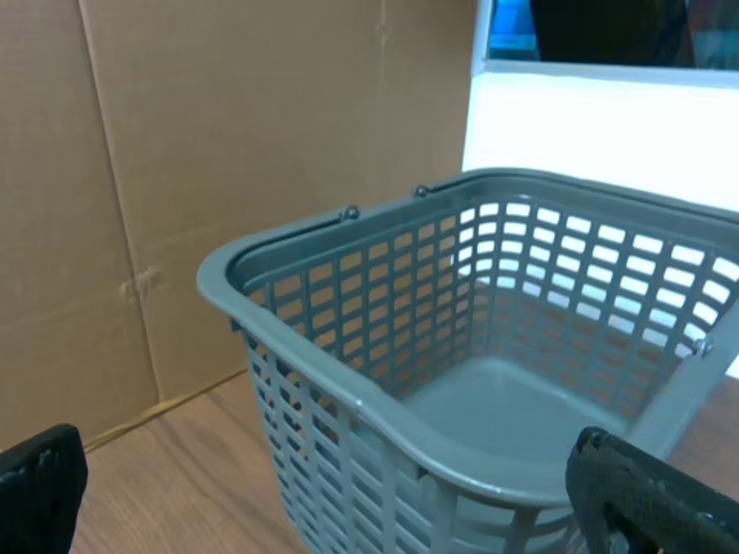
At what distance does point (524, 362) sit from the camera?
635 millimetres

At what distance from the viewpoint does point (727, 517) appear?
6.6 cm

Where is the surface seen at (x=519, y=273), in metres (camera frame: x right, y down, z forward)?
(0.176, -0.005, 0.611)

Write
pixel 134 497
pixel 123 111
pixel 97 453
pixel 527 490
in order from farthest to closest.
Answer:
pixel 97 453
pixel 134 497
pixel 123 111
pixel 527 490

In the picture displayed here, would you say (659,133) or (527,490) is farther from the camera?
(659,133)

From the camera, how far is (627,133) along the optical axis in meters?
0.707

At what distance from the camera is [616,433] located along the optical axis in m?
0.552

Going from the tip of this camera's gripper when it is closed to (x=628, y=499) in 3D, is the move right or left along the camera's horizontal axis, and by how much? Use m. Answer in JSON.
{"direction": "right", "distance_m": 0.050}

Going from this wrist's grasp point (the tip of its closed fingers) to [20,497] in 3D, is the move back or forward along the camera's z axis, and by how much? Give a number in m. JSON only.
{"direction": "back", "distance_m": 0.022}

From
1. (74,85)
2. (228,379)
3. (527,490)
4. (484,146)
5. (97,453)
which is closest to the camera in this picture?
(527,490)

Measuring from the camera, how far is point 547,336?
60.4cm

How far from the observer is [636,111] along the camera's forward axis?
2.272 feet

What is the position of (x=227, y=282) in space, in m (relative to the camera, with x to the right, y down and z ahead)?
(-0.095, 0.004, 0.326)

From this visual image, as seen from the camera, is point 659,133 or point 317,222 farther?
point 659,133

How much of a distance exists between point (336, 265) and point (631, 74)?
522mm

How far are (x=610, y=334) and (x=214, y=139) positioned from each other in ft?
1.541

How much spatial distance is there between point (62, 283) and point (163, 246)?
4.23 inches

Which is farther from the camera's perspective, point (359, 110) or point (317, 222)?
point (359, 110)

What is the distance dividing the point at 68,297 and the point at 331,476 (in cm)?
32.5

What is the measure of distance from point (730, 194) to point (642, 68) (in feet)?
0.653

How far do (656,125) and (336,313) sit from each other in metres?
0.509

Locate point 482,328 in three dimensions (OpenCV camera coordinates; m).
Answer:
(0.142, 0.066, 0.653)

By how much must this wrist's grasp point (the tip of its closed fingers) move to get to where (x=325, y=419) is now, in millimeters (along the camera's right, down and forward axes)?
(-17, 50, 200)

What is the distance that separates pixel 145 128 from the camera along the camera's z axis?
1.535 feet

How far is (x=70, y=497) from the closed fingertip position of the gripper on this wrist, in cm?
4.7

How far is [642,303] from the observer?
1.702 feet

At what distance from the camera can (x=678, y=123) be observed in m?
0.665
